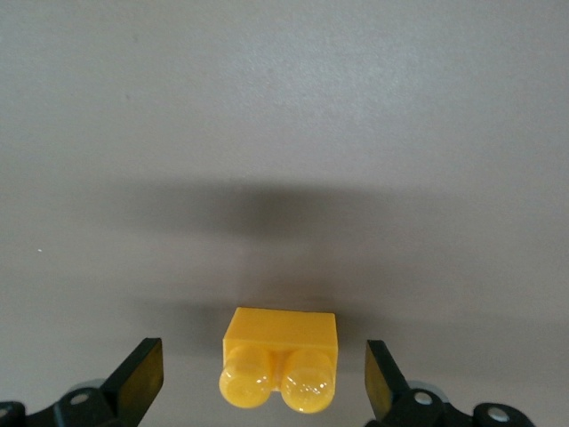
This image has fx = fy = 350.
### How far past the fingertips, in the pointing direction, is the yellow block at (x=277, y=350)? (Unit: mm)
The yellow block at (x=277, y=350) lies ahead of the gripper tips, along the gripper axis, by 23 mm.

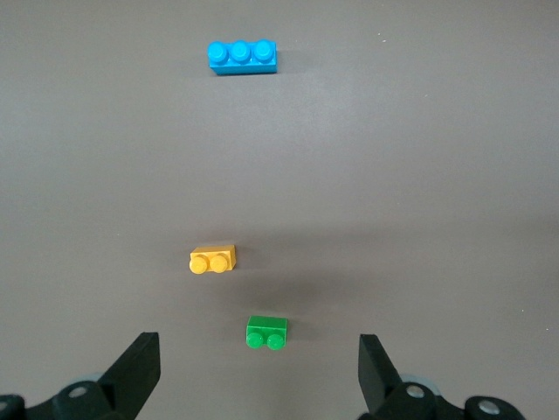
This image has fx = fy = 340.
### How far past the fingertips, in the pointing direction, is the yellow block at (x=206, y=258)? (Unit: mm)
The yellow block at (x=206, y=258) lies ahead of the gripper tips, along the gripper axis, by 351 mm.

